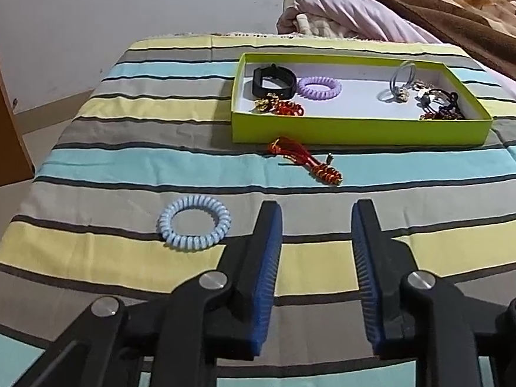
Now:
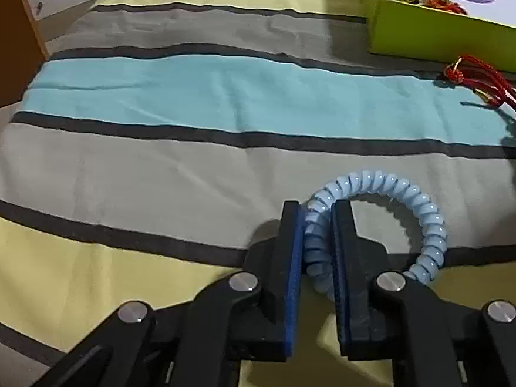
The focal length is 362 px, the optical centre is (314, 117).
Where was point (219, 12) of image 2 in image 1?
[151, 122]
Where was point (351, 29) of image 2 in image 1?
[226, 129]
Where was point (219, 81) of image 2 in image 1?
[148, 161]
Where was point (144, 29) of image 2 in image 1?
[108, 132]
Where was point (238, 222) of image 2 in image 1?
[152, 222]
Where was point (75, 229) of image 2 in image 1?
[76, 228]
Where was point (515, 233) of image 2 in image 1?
[297, 230]
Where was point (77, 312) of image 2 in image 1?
[76, 261]
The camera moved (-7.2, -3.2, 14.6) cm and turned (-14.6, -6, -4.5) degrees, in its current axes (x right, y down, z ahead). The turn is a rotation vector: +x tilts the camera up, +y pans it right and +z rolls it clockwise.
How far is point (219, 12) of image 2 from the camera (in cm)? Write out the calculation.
Match in image 1: (151, 122)
Lens distortion: too large to triangulate
Depth: about 21.1 cm
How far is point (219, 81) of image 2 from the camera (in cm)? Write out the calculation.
Match in image 1: (148, 161)
Lens distortion: too large to triangulate
Depth: about 17.0 cm
